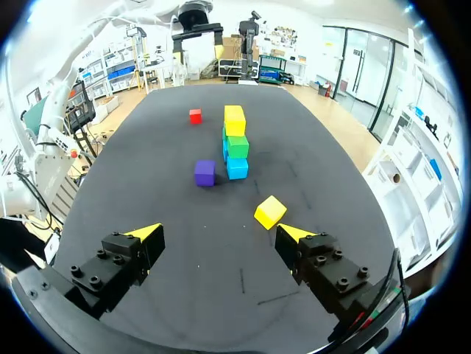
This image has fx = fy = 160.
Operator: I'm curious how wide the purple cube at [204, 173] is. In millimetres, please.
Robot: 31 mm
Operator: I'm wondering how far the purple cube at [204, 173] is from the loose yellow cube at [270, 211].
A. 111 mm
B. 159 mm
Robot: A
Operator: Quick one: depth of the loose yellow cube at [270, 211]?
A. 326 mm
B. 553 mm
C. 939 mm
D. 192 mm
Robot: D
